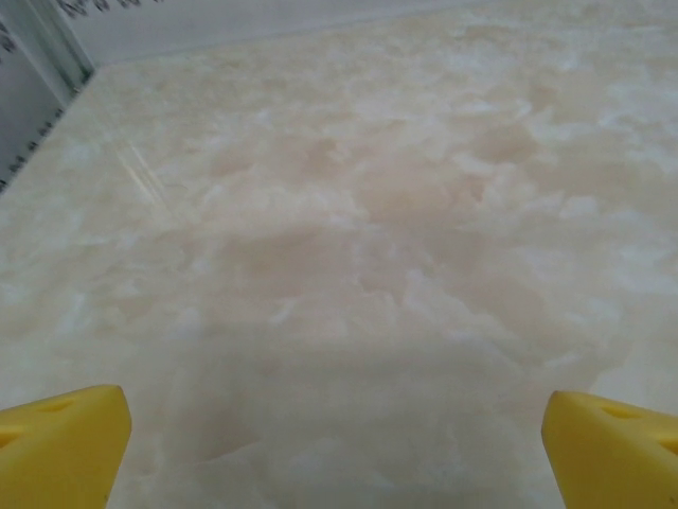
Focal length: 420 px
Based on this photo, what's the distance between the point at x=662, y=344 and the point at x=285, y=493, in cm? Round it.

15cm.

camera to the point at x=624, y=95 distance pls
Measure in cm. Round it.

25cm.

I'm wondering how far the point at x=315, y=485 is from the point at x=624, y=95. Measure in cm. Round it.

28cm.

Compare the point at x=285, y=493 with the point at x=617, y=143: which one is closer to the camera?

The point at x=285, y=493.

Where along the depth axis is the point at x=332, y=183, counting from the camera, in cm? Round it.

25cm.

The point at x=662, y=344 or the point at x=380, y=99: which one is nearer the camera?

The point at x=662, y=344.

